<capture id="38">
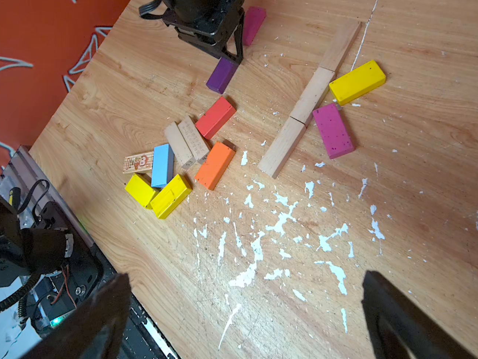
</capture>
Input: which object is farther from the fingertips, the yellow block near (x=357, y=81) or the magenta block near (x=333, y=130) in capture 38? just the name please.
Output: the yellow block
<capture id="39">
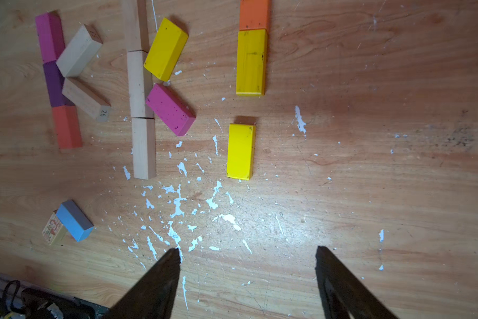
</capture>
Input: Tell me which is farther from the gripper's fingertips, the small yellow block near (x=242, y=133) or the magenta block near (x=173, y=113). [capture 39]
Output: the magenta block
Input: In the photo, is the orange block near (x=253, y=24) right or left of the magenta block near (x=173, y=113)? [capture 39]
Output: right
